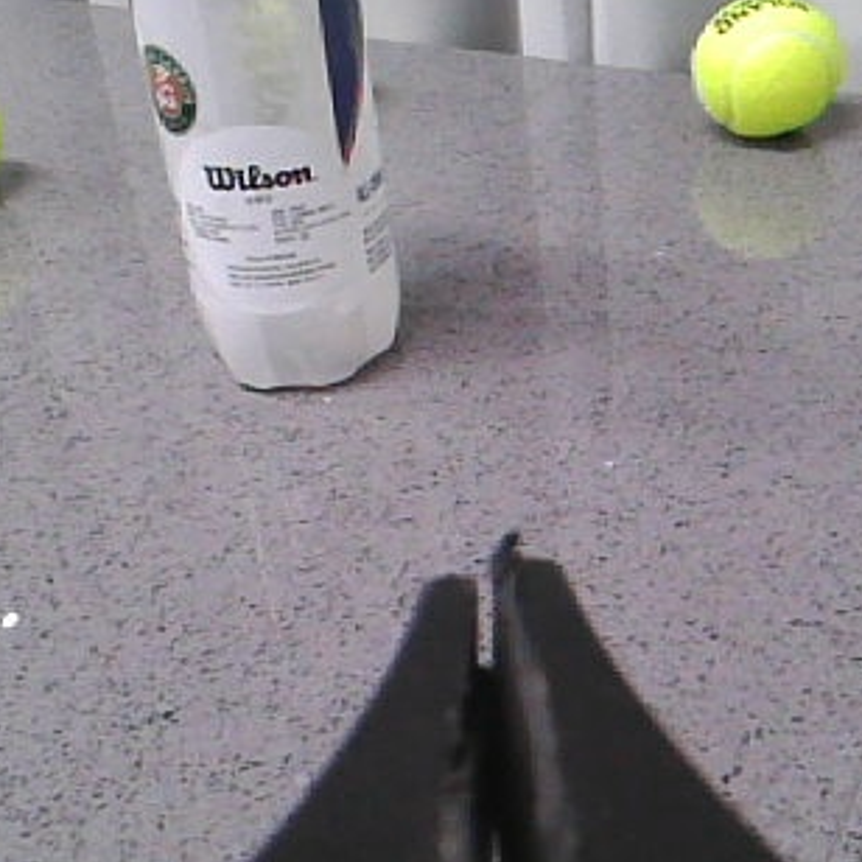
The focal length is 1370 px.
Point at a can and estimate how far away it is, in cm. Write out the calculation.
Position in the image: (256, 76)
Edges: (148, 91), (361, 45)
Apparent span = √((361 − 148)² + (91 − 45)²) = 218 px
Physical span ≈ 6.8 cm
Depth = focal length × physical span / apparent span = 1370 × 6.8 / 218 = 42.7 cm
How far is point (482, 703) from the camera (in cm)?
9.3
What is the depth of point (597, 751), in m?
0.083
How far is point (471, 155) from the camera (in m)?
0.666
